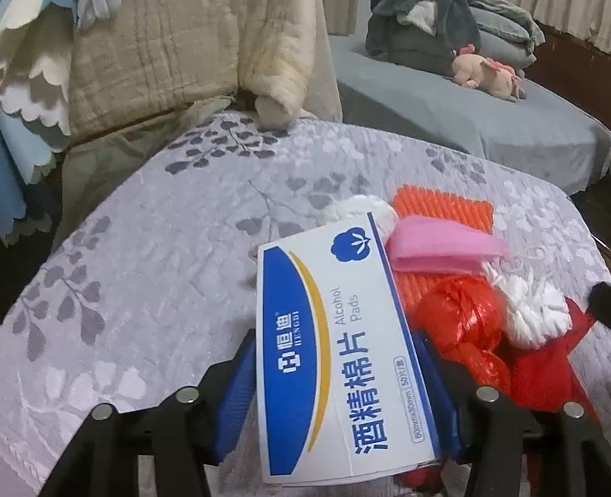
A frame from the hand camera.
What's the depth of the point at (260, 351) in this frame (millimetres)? Close to 105 millimetres.
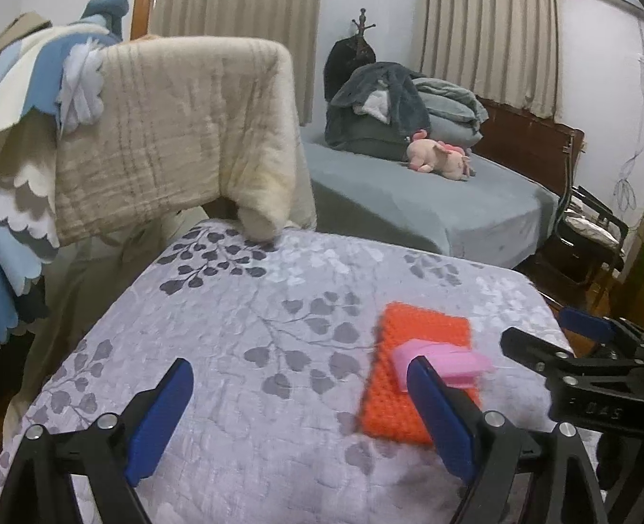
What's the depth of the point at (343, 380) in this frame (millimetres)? Close to 228 millimetres.
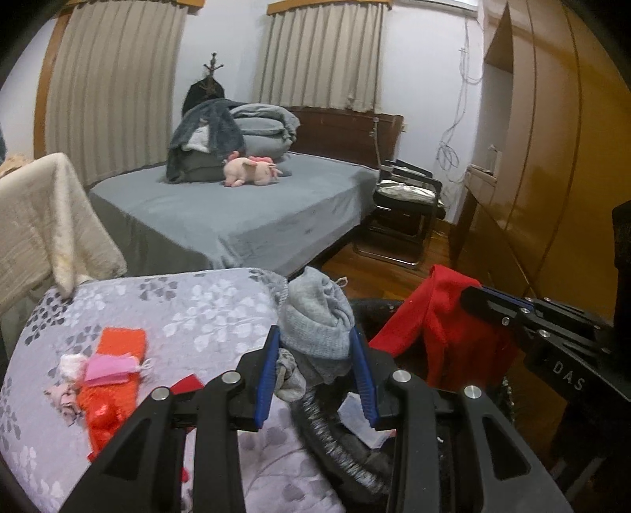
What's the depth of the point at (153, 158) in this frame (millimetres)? Close to 1959 millimetres.
